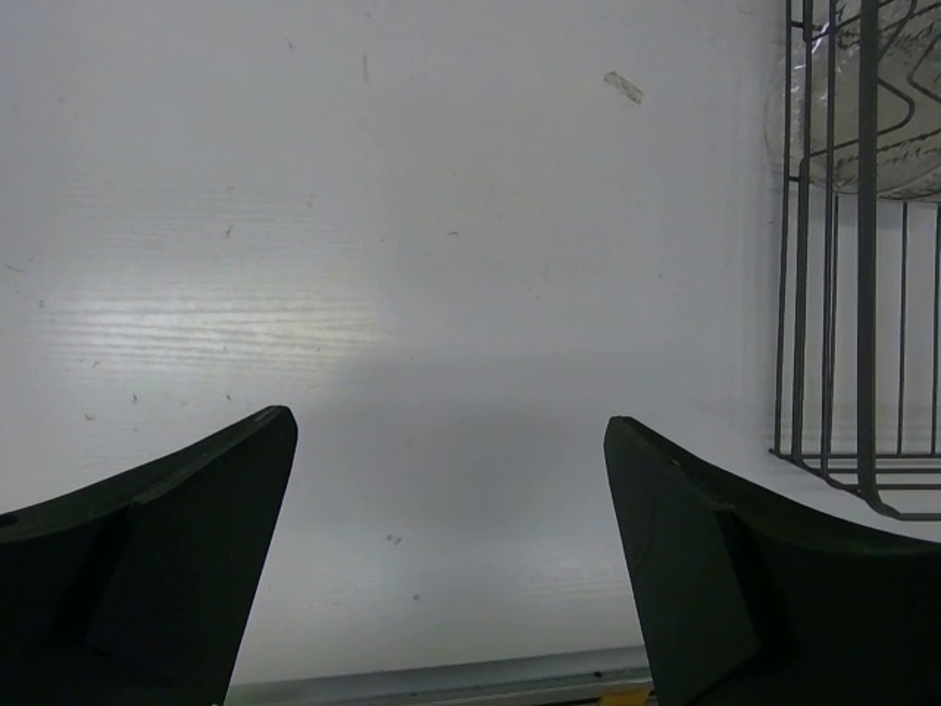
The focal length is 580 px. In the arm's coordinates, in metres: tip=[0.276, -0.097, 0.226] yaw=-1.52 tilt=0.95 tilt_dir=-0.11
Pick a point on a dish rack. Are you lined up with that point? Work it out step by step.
Dish rack: pixel (860, 253)
Going straight down, the gripper lands at: (384, 400)
Gap right in the image ~ 0.246 m
Gap up in the image ~ 0.084 m
Image right, in the arm's axes = (cos(yaw), sin(yaw)) = (cos(-1.52), sin(-1.52)) = (0.051, -0.999)
Image up, in the arm's axes = (-sin(yaw), cos(yaw)) = (0.999, 0.051)
Move = gap right * image right + gap up * image up = 0.246 * (0.051, -0.999) + 0.084 * (0.999, 0.051) = (0.096, -0.241) m
Goal = tip + move = (0.276, -0.097) + (0.096, -0.241) = (0.372, -0.338) m
Length of the move = sqrt(0.096**2 + (-0.241)**2) = 0.259 m
Lined up (within 0.02 m)? 0.259 >= 0.02, so no
